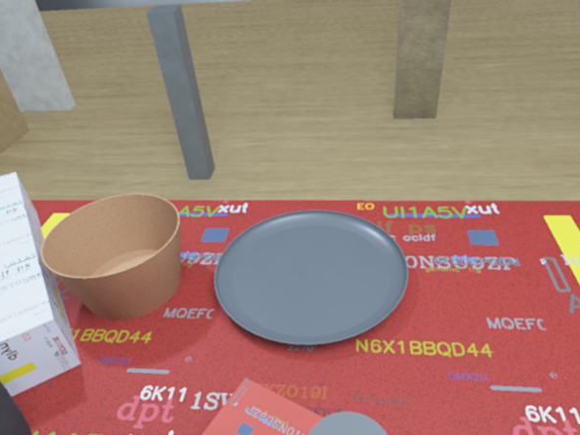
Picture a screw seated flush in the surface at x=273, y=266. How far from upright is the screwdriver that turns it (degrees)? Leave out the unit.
0
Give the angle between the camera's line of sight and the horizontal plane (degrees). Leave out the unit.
37
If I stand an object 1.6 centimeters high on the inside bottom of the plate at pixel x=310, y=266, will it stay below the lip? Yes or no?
No.
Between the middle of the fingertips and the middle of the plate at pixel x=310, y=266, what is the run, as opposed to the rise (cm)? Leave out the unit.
24.6
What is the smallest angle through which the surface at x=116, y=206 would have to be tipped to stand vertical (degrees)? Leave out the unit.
11
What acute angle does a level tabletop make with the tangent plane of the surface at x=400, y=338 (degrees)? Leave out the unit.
0
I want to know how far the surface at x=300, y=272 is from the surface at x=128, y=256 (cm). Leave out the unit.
17.5
